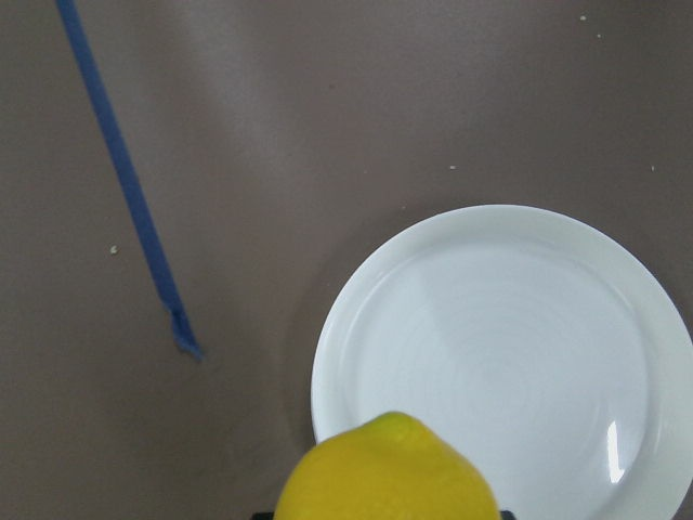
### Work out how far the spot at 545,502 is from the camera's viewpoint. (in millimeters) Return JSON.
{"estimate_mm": 238}

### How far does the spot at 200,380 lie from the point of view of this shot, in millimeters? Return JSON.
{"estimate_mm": 250}

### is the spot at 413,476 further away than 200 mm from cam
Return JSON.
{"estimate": false}

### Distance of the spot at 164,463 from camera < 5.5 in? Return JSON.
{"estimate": false}

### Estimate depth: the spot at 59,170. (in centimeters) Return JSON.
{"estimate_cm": 26.3}

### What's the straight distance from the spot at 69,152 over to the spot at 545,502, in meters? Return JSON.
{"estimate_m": 0.296}

